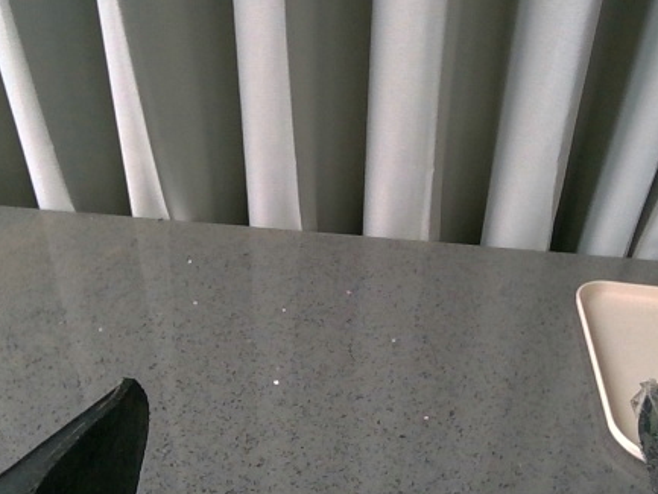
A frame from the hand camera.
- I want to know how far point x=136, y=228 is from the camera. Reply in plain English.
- Maybe 0.694 m.
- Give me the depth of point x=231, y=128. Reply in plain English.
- Close to 0.667 m.
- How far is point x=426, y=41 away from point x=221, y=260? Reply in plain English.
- About 0.291 m apart.
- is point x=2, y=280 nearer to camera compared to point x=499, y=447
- No
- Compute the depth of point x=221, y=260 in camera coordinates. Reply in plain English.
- Around 0.629 m.
